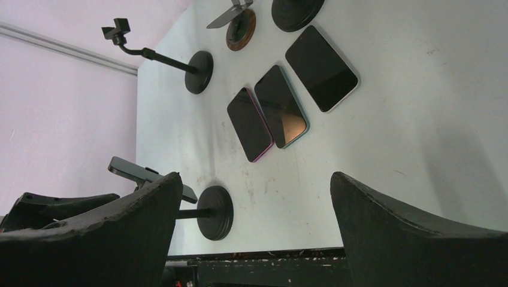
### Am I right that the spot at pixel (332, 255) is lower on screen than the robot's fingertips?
Yes

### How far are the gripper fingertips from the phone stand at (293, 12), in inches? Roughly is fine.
Around 16 inches

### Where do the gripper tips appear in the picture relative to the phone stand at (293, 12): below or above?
Below

